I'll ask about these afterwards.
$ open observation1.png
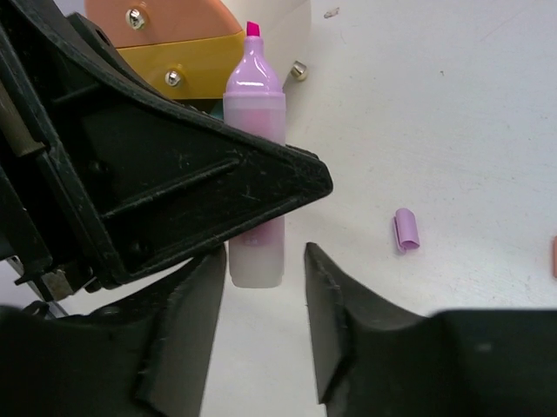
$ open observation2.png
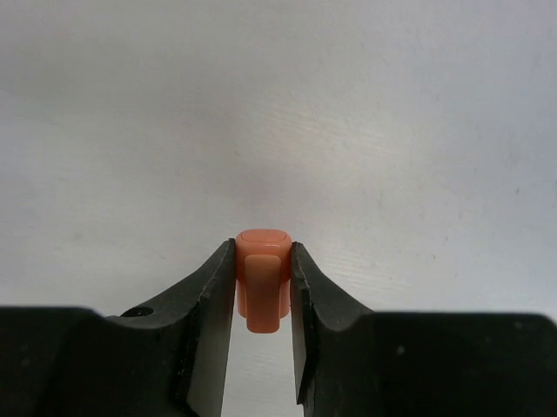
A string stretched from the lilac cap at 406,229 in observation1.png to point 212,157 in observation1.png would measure 26.9cm.
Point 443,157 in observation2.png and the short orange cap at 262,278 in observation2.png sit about 20.2cm from each other.
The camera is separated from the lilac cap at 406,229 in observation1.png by 33.7cm.
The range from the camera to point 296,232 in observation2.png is 27.4cm.
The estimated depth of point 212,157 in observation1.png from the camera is 11.7cm.
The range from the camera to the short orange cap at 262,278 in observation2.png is 13.6cm.
